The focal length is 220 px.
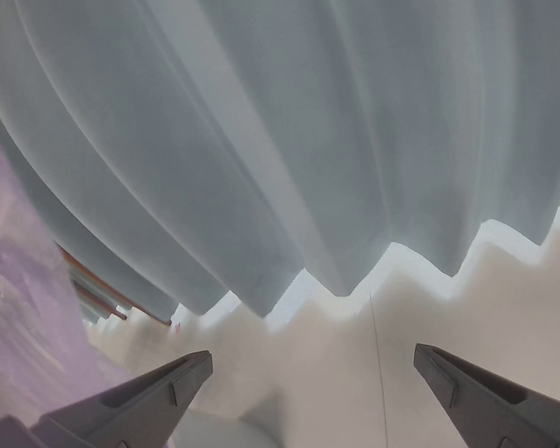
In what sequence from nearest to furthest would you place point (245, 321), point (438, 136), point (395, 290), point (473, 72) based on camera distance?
point (473, 72), point (438, 136), point (395, 290), point (245, 321)

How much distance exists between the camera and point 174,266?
0.447 m

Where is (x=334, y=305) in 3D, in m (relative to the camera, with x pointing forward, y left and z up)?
(0.410, -0.106, -0.163)

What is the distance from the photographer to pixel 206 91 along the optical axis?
0.667 feet

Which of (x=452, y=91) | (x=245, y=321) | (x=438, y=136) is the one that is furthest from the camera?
(x=245, y=321)

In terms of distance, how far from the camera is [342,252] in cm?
30.2

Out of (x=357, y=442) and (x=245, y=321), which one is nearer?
(x=357, y=442)

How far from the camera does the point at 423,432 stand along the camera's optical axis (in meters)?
0.183

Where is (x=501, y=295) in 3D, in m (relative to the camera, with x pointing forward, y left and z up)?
(0.251, -0.381, -0.116)

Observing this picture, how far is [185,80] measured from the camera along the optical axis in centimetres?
23.8

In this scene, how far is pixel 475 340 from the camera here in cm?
23.3

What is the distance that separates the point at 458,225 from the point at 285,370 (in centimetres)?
37.8

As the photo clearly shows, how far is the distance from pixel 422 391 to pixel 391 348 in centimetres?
8.7

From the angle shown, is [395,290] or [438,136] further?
[395,290]

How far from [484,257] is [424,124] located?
1.063 feet

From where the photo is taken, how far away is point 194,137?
27.1 centimetres

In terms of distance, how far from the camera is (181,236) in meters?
0.292

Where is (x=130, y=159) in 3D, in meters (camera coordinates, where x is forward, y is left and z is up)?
(0.233, 0.175, 0.077)

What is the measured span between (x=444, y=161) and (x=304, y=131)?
0.500 feet

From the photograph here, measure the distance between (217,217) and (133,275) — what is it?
1.201 feet

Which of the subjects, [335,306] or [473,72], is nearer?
[473,72]

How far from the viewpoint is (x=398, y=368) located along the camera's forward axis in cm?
27.0

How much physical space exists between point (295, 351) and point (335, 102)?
0.407 meters
